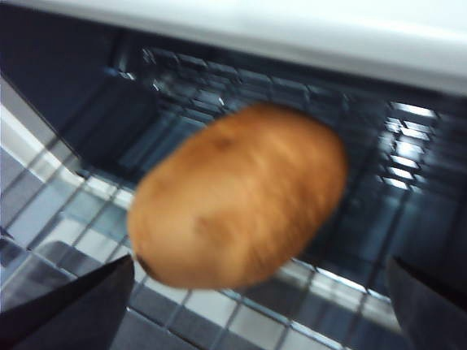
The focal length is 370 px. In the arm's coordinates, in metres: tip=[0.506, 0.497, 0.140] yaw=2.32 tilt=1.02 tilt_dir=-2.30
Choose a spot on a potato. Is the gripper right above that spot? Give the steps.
Potato: pixel (237, 200)
Spot straight below the gripper: (290, 342)
Offset right in the picture: about -0.009 m
Offset up in the picture: about 0.024 m
Picture right, in the arm's axes = (cos(yaw), sin(yaw)) = (cos(2.32), sin(2.32)) = (-0.681, 0.732)
Picture up, in the arm's axes = (-sin(yaw), cos(yaw)) = (-0.732, -0.681)
Move = offset right * picture right + offset up * picture up = -0.009 * (-0.681, 0.732) + 0.024 * (-0.732, -0.681) = (-0.011, -0.023) m
Target = tip + move = (0.506, 0.497) + (-0.011, -0.023) = (0.495, 0.474) m
Distance to move = sqrt((-0.011)^2 + (-0.023)^2) = 0.025 m
Lined up (within 0.02 m)? 0.025 >= 0.02, so no
